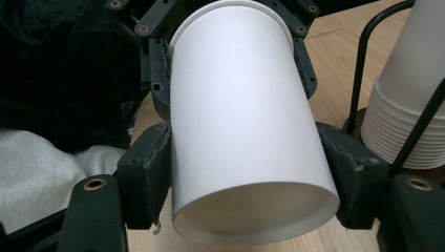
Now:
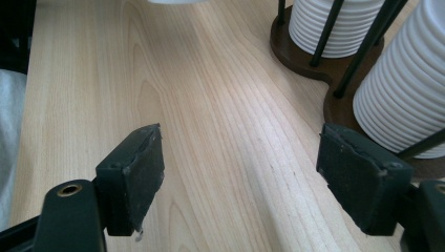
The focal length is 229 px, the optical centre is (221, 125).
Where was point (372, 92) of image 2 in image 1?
out of view
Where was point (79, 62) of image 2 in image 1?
hidden
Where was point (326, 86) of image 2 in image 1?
hidden
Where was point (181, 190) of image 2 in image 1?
out of view
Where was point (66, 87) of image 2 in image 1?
hidden
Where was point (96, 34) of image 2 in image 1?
hidden
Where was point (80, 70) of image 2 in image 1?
hidden
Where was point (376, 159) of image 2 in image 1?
on the gripper
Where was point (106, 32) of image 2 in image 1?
hidden
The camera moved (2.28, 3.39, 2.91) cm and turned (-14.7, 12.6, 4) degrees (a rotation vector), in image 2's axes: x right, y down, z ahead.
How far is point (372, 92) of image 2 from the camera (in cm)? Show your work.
In image 1: out of view, so can't triangulate
Depth: about 15.7 cm
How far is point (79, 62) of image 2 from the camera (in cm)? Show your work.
In image 1: hidden, so can't triangulate
Depth: about 25.7 cm
